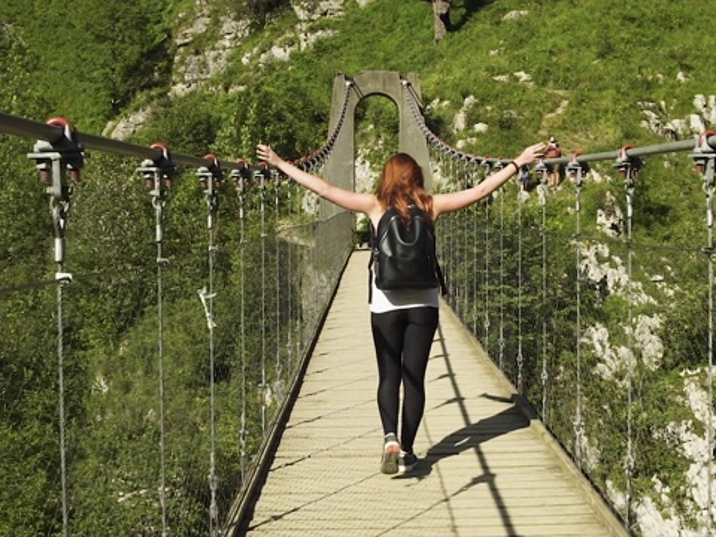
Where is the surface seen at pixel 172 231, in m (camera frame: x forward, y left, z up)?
(21.21, 4.54, 0.89)

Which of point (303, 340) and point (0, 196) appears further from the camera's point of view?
point (0, 196)

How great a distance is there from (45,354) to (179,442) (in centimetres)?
118

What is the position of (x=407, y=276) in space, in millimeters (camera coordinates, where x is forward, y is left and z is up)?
(3070, -179, -29)

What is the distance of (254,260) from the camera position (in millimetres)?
6002

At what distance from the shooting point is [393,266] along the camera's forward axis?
3.08 meters

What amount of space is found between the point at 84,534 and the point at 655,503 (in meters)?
5.71

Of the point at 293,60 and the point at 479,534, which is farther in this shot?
the point at 293,60

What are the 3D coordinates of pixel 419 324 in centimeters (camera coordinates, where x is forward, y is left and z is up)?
(320, -23, -21)

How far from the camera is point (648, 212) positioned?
14.6 metres

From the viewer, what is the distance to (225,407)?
21.6ft

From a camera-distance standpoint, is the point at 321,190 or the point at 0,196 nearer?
the point at 321,190

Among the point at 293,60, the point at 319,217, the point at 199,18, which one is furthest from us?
the point at 199,18

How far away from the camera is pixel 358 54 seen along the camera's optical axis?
26.9 meters

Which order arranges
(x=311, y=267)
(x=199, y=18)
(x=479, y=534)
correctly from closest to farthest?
(x=479, y=534)
(x=311, y=267)
(x=199, y=18)

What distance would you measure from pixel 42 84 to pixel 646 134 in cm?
2728

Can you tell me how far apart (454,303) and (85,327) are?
444 centimetres

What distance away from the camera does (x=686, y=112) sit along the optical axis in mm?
17547

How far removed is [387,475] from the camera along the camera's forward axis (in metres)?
3.49

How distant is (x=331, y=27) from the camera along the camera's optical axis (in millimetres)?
28713

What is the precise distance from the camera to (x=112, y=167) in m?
23.0

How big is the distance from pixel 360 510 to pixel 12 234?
859 inches

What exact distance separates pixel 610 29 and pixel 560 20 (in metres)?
1.67
